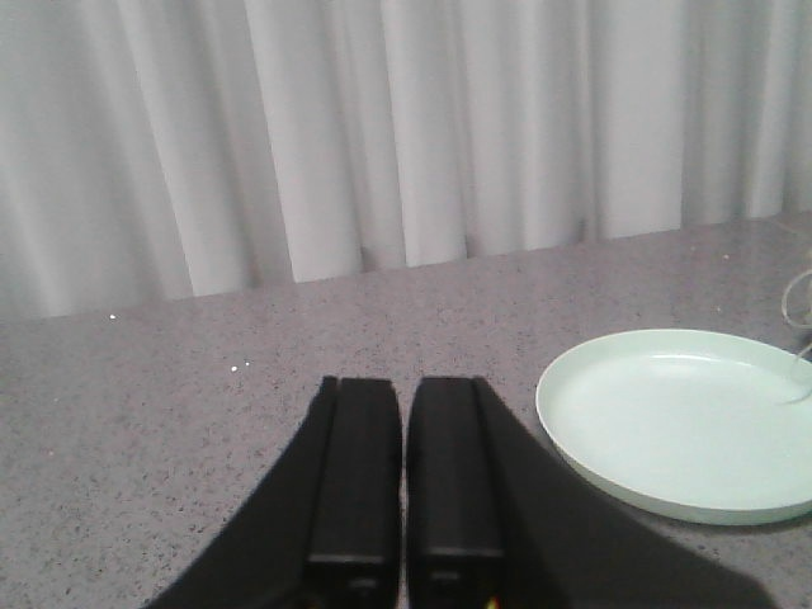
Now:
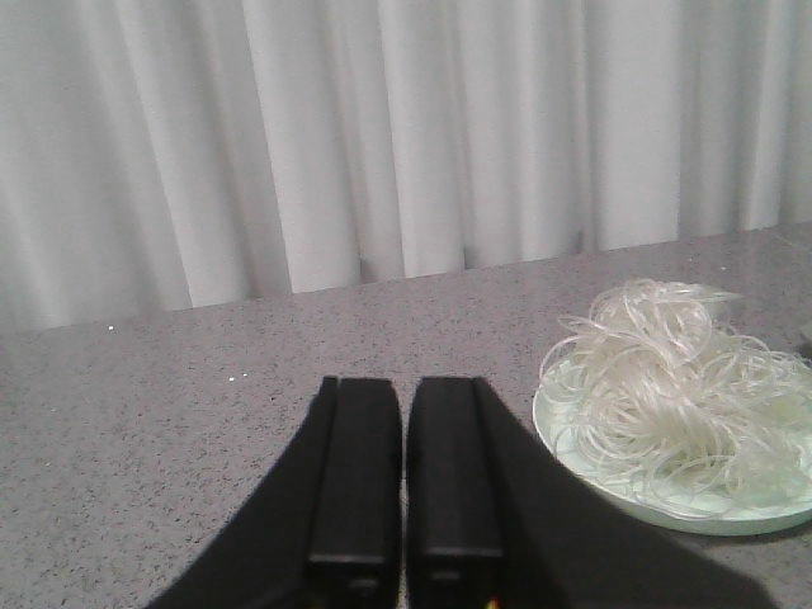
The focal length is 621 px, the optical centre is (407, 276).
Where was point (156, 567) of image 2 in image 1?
[160, 557]
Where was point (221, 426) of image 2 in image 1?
[224, 416]
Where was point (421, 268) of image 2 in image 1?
[423, 256]
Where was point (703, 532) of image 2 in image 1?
[706, 521]
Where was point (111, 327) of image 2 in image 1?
[112, 317]
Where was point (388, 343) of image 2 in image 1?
[390, 332]
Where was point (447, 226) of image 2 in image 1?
[448, 215]
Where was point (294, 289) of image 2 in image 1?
[296, 278]
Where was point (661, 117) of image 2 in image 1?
[665, 104]
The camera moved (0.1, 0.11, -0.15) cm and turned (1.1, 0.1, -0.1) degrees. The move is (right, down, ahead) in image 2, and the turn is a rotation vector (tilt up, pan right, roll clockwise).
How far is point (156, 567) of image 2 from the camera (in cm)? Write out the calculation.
Same point in image 1: (160, 557)
Lens distortion: small
Without the rotation = (160, 557) rotated by (-1.1, -0.1, 0.1) degrees = (156, 571)
Disparity in y = 571 - 567 = 4 px, too small to triangulate
Depth ≈ 34.8 cm
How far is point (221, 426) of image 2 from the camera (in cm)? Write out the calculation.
Same point in image 1: (224, 416)
Lens distortion: small
Without the rotation = (224, 416) rotated by (-1.1, -0.1, 0.1) degrees = (222, 428)
Disparity in y = 428 - 426 = 2 px, too small to triangulate
Depth ≈ 47.1 cm
